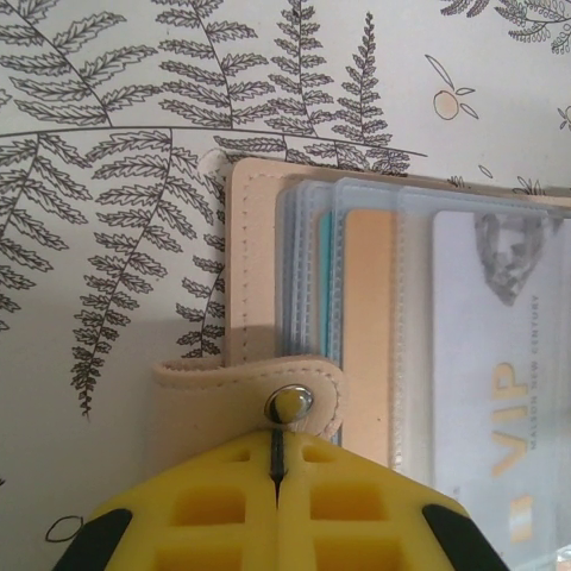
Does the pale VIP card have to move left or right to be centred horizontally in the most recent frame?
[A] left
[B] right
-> [A]
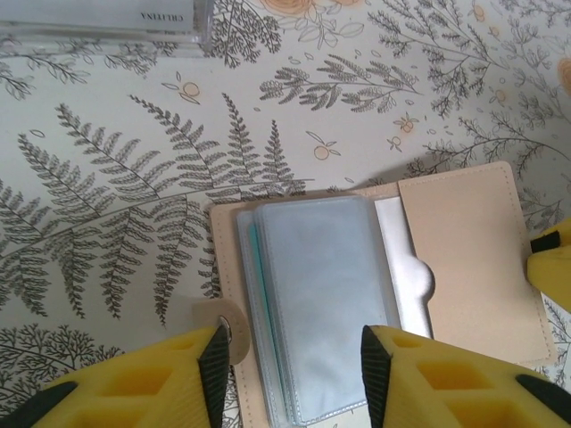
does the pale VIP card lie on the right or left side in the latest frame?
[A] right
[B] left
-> [B]
